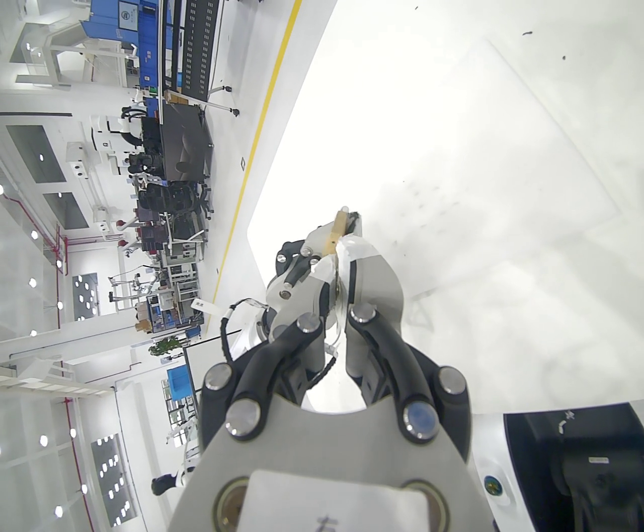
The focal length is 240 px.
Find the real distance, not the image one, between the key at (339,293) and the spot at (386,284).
3.1 cm
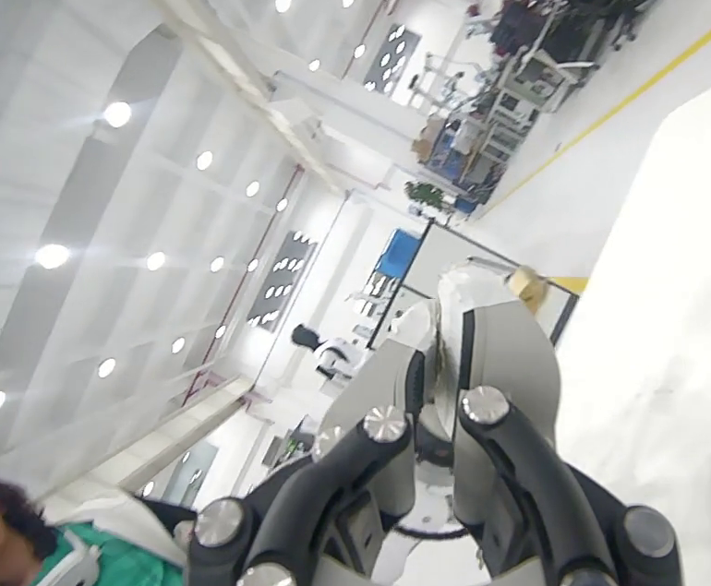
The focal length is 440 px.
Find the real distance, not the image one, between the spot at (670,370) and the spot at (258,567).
37.9 cm
